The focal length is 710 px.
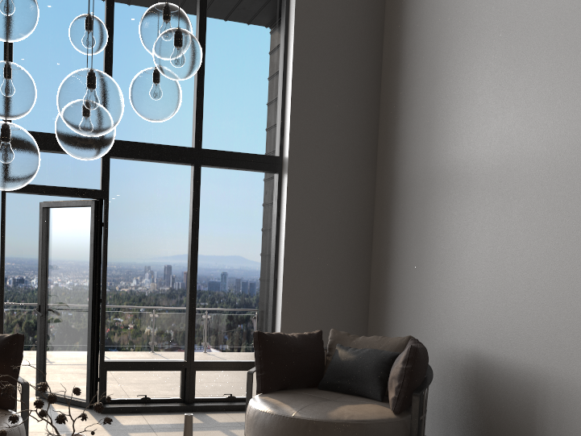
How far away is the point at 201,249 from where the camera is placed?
693cm

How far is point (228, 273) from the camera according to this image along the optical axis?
7.01 m

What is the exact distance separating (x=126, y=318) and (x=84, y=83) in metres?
4.40

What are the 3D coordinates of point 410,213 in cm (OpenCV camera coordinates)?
(110, -3, 662)

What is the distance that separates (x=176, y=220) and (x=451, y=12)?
305cm

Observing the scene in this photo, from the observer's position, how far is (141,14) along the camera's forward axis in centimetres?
688

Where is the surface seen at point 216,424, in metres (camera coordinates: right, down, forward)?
(-0.66, 1.82, 6.04)

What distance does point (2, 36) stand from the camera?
280 cm

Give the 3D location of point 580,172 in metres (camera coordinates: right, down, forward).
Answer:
(1.85, -0.28, 4.65)

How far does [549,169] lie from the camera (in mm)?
4919

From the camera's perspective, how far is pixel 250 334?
705 centimetres

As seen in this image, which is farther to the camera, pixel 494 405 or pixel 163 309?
pixel 163 309

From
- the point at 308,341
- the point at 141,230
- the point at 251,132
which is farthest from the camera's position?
the point at 251,132

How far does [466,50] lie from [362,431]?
3219 mm

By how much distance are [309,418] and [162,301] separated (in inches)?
98.8

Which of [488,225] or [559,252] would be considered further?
[488,225]

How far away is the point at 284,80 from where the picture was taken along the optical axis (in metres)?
7.22

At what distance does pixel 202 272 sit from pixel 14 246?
17.5 m

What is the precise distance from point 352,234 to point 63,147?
4624mm

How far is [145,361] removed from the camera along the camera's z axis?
6575 millimetres

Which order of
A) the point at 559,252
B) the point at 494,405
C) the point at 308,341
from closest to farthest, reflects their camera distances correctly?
the point at 559,252 → the point at 494,405 → the point at 308,341

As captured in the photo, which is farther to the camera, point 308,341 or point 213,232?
point 213,232

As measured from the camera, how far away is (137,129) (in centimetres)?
679
